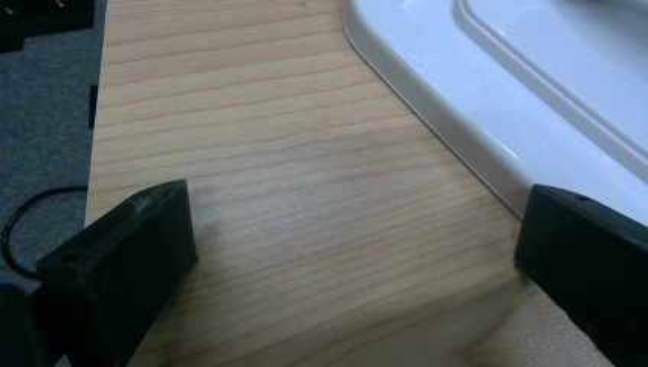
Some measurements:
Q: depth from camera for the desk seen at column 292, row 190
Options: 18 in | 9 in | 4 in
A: 4 in
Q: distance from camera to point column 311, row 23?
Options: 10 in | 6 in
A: 6 in
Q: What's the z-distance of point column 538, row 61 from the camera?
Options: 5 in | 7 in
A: 5 in
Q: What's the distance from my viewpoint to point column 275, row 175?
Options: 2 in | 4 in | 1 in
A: 4 in
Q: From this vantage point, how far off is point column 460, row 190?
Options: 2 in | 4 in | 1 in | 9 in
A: 4 in
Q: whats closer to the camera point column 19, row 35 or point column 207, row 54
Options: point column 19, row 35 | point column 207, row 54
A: point column 207, row 54
